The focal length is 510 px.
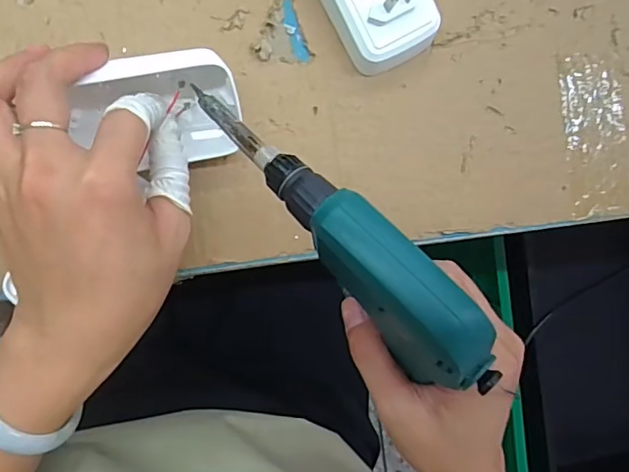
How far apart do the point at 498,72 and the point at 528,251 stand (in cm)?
50.4

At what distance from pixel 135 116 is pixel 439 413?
200 mm

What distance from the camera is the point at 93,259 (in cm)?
21.3

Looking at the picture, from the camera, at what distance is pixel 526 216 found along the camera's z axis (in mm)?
343

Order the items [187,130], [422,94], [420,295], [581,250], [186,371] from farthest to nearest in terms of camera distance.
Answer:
[581,250]
[186,371]
[422,94]
[187,130]
[420,295]

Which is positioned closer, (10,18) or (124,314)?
(124,314)

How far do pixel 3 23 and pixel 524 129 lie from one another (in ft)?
1.052

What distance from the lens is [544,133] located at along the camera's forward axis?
341mm

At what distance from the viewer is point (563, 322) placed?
1.038 metres

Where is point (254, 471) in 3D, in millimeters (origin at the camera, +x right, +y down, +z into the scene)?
(-38, 148, 325)

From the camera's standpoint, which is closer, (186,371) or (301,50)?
(301,50)

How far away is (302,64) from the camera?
1.030ft

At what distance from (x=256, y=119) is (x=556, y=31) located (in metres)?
0.209

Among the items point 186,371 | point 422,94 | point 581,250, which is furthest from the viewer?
point 581,250

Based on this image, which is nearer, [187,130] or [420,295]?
[420,295]

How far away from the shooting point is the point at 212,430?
355 millimetres

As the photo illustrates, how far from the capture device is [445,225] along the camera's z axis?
334mm

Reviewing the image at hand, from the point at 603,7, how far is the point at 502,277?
0.502 m

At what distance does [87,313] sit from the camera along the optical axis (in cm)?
22.2

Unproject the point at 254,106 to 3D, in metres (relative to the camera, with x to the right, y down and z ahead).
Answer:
(-0.036, -0.078, 0.308)

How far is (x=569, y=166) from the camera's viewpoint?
34.6 cm

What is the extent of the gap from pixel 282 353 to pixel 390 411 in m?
0.244

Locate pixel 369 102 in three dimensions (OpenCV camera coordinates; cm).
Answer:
(3.4, -8.4, 32.2)
